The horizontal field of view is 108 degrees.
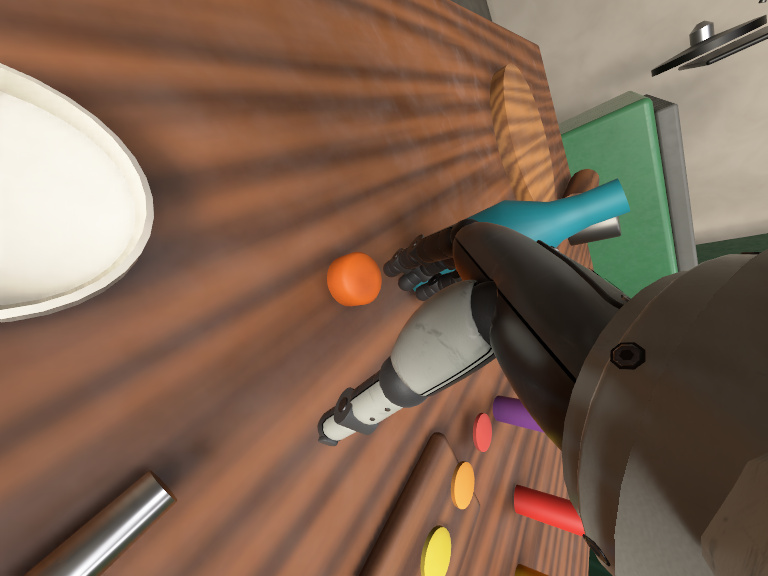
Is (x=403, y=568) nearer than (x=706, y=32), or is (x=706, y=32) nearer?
(x=403, y=568)

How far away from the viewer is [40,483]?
11.3 centimetres

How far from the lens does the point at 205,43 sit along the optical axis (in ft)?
0.598

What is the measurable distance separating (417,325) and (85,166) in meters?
0.171

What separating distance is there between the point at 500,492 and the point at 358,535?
26.7cm

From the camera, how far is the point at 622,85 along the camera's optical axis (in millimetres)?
3319

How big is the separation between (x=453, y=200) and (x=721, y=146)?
4.821m

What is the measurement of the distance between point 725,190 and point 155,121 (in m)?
5.293

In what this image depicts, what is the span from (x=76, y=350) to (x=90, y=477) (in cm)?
5.6

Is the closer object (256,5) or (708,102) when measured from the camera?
(256,5)

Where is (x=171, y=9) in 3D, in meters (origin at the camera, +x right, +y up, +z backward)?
(-0.130, 0.170, -0.170)

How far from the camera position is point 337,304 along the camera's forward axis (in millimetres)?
231

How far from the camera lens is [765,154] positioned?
9.837 ft

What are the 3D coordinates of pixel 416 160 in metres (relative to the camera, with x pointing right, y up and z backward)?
(0.040, 0.158, -0.346)

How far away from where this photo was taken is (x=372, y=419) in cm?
10.2

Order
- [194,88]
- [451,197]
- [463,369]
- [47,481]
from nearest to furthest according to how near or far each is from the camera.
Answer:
[463,369] → [47,481] → [194,88] → [451,197]

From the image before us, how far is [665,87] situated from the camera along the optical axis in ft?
10.329

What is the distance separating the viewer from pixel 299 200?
0.714 feet

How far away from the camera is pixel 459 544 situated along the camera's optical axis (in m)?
0.276

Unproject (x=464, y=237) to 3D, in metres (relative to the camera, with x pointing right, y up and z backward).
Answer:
(0.029, 0.018, -0.100)

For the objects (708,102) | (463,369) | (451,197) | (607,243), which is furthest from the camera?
(708,102)

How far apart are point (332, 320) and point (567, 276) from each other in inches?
7.21

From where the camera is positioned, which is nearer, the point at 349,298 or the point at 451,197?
the point at 349,298
